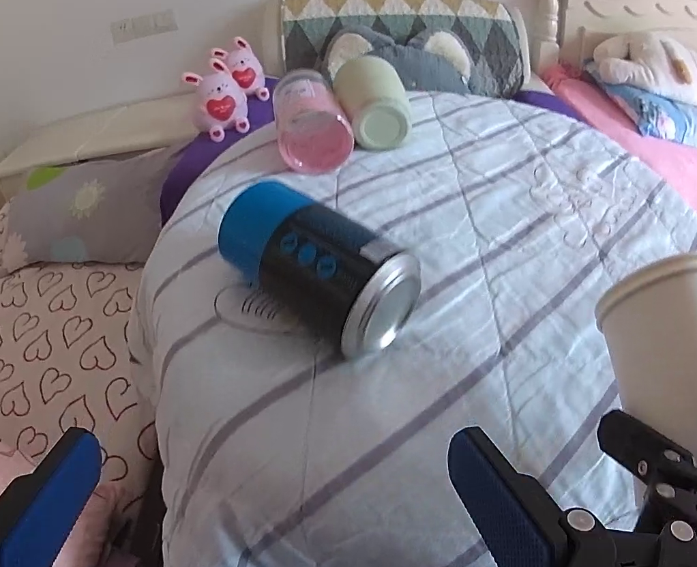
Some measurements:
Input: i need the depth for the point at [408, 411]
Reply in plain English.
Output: Approximately 20.8 centimetres.
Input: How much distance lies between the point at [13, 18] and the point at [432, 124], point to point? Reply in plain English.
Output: Close to 171.1 centimetres.
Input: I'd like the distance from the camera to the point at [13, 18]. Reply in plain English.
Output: 100.4 centimetres, roughly.
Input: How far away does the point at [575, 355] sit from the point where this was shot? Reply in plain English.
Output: It's 23.1 centimetres away.
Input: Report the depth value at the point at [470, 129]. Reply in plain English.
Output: I'd say 44.9 centimetres.
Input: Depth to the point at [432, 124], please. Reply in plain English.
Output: 46.1 centimetres.
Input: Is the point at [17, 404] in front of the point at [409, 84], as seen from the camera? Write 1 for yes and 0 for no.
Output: 1
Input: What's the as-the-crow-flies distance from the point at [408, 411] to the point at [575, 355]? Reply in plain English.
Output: My estimate is 11.5 centimetres.
